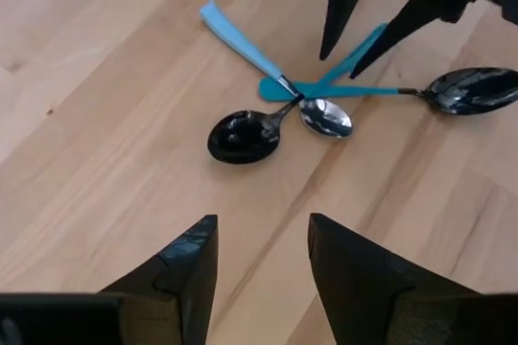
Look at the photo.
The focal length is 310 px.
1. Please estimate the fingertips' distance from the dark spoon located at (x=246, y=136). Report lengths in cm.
Distance is 11.7 centimeters.
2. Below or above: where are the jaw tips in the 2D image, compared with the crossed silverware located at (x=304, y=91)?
The jaw tips appear below the crossed silverware located at (x=304, y=91) in the 2D image.
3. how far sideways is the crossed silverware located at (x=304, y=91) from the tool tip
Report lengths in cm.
Should be 4.9 centimeters right.
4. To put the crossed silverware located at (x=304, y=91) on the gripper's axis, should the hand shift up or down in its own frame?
Go up.
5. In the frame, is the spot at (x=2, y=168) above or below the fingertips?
In the frame, the spot at (x=2, y=168) is above the fingertips.
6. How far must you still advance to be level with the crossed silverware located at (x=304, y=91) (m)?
Still 0.160 meters.
